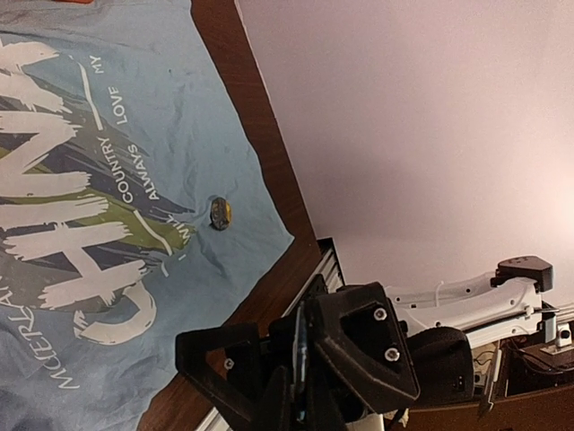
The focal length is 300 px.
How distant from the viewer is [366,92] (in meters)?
0.581

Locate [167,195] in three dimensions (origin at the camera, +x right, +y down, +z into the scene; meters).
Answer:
(-0.144, -0.033, 0.318)

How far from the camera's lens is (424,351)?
196 millimetres

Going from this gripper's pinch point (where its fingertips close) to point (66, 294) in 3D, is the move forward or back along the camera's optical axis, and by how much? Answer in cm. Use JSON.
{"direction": "forward", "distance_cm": 9.0}

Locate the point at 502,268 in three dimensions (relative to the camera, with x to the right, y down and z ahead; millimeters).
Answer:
(278, 59, 336)

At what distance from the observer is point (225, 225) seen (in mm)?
397

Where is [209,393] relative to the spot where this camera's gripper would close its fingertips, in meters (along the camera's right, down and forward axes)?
(-0.036, 0.017, 0.015)

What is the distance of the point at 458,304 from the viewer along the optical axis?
28.9cm

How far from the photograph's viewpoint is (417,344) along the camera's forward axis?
206mm

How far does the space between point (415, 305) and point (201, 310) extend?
28.9 centimetres

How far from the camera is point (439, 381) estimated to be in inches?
7.13

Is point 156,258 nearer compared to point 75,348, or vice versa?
point 75,348

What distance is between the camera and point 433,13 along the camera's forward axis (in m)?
0.473

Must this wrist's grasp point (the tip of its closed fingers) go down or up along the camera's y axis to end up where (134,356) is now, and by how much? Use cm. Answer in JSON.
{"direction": "down", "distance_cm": 7.0}

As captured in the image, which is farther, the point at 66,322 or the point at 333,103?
the point at 333,103

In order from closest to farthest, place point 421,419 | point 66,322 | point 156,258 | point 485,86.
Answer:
1. point 66,322
2. point 156,258
3. point 485,86
4. point 421,419

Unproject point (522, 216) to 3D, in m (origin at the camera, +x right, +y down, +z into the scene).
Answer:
(0.500, -0.017, 0.535)

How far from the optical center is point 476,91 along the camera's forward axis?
1.632 ft

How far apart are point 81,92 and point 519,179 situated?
2.457 ft

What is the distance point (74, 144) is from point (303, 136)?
507 millimetres

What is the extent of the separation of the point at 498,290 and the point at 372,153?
41.1cm

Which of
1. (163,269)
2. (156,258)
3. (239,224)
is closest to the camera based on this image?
(156,258)

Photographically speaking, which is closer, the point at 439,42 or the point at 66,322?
the point at 66,322

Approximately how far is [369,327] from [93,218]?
0.244 metres

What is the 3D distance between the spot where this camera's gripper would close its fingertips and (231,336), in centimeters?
5.5

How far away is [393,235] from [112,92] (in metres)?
0.604

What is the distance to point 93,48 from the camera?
23.8cm
